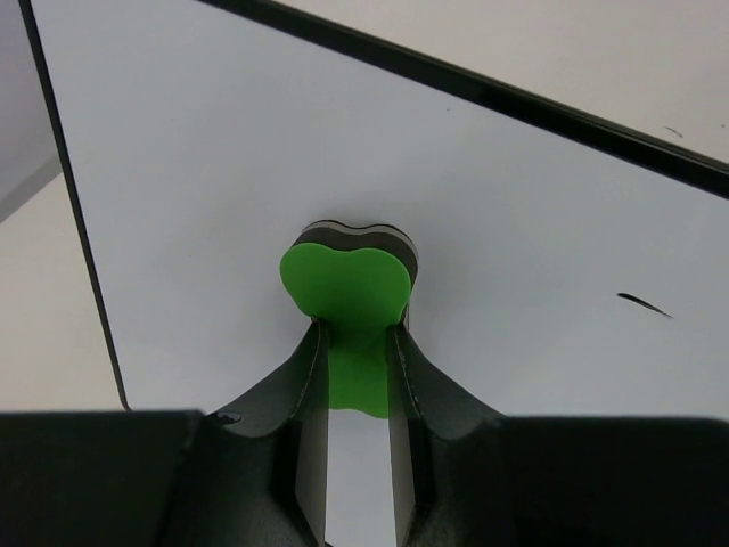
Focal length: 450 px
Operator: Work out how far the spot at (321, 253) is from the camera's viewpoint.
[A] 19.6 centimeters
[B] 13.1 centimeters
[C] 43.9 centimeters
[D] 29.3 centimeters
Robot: B
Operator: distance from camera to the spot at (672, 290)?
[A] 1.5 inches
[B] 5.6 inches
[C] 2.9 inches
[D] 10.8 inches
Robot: B
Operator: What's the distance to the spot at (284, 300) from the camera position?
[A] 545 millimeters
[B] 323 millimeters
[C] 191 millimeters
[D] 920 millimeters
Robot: C
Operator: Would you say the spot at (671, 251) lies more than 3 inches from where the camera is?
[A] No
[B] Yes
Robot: B
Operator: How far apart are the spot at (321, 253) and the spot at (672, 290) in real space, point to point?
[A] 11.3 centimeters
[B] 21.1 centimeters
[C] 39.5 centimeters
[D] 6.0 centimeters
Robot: A
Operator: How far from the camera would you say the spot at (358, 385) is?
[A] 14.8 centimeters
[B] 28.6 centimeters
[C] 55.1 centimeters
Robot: A
